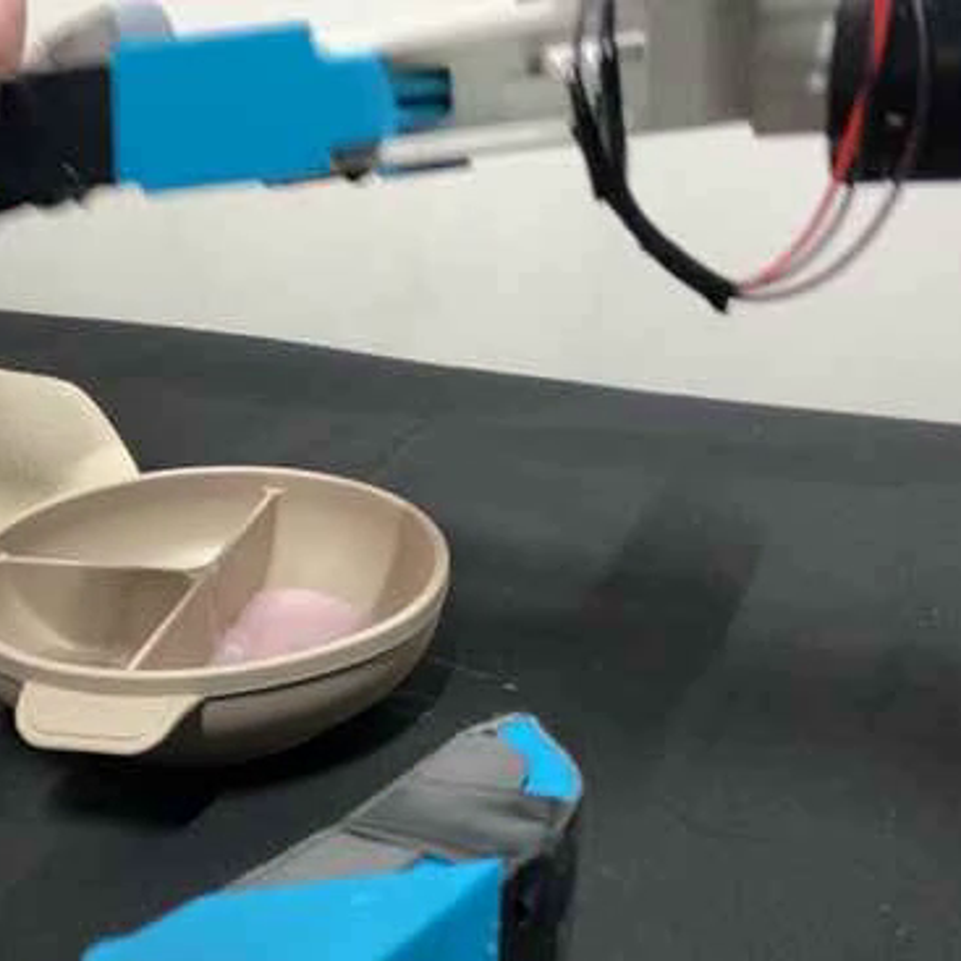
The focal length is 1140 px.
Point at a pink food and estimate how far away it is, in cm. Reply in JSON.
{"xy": [286, 621], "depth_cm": 44.5}
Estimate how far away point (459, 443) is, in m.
0.599
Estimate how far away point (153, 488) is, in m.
0.477
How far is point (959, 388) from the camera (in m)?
0.614
